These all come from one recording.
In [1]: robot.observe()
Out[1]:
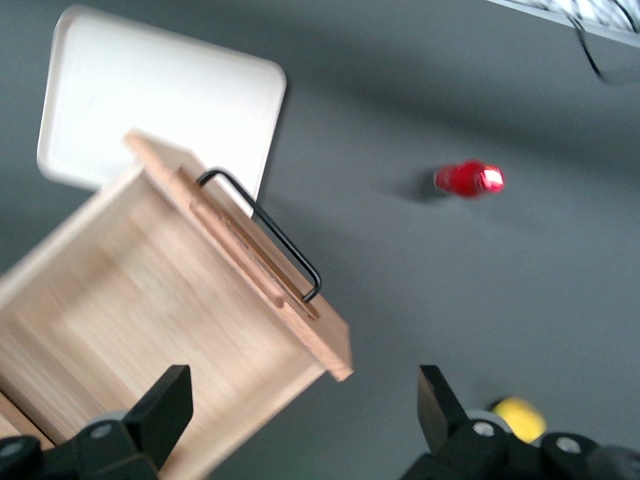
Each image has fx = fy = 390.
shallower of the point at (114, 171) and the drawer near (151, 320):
drawer near (151, 320)
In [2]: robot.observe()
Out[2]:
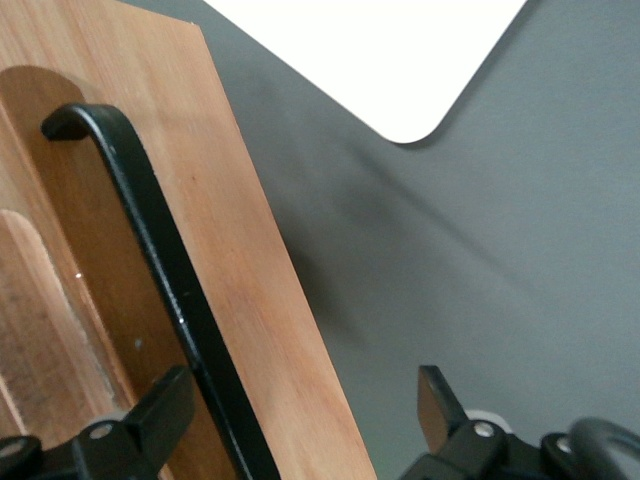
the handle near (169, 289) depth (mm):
130
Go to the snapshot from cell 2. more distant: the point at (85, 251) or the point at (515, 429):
point at (515, 429)
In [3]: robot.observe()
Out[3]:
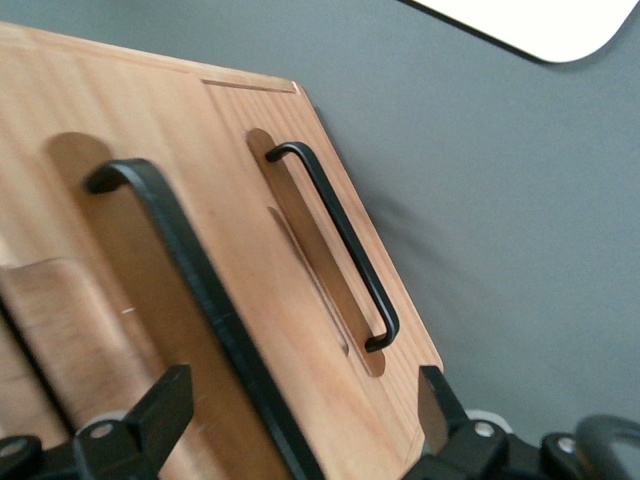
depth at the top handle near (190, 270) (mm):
148
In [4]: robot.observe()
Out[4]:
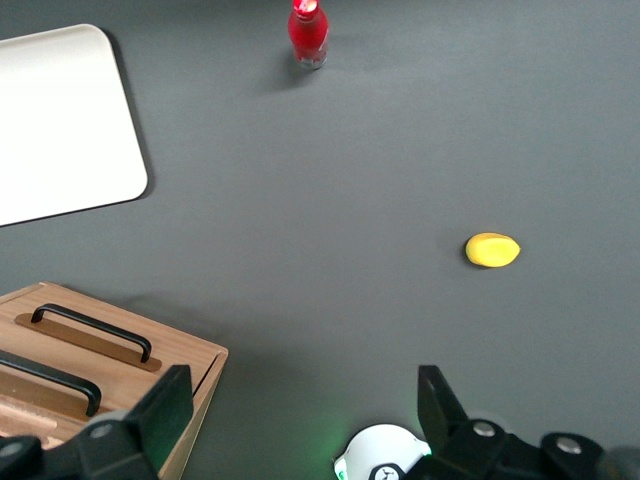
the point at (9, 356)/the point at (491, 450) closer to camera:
point at (491, 450)
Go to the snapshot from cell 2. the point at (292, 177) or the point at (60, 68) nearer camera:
point at (60, 68)
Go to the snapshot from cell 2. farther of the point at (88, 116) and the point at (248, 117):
point at (248, 117)
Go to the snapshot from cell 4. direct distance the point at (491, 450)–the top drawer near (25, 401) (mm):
474
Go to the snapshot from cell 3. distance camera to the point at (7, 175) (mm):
147
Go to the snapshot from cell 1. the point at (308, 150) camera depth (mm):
639
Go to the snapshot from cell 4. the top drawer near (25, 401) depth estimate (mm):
391
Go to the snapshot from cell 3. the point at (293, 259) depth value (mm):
269
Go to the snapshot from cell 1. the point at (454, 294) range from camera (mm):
663
